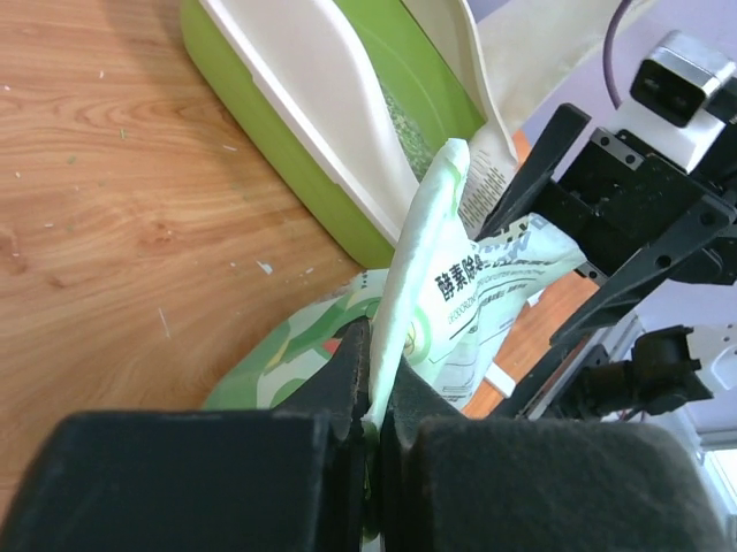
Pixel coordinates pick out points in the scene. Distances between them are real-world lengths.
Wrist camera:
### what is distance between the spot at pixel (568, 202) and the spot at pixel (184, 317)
28.0 centimetres

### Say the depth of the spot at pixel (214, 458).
3.2 centimetres

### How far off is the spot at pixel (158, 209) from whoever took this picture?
33.0 centimetres

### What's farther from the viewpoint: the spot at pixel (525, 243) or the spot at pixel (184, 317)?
the spot at pixel (184, 317)

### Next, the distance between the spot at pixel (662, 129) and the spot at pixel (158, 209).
34.5 centimetres

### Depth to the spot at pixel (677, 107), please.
26.1 centimetres

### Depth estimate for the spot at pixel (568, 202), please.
31.3 centimetres

